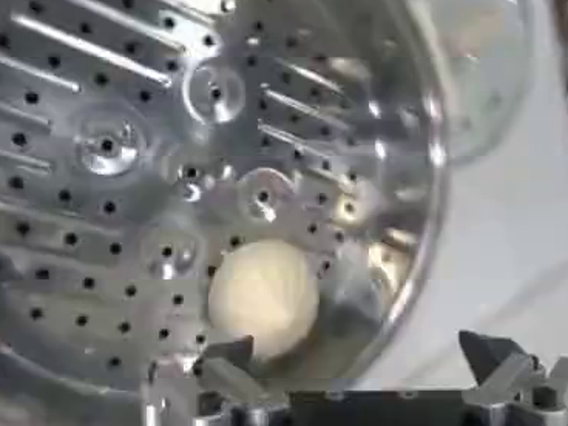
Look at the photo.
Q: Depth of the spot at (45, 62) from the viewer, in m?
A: 0.285 meters
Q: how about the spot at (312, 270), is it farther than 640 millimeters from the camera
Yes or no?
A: no
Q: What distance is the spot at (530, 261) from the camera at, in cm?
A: 68.3 centimeters
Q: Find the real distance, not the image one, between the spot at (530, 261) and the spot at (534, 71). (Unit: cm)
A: 26.1 centimeters
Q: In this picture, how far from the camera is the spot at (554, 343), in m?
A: 0.583 meters
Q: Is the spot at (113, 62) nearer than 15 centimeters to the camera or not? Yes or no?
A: no
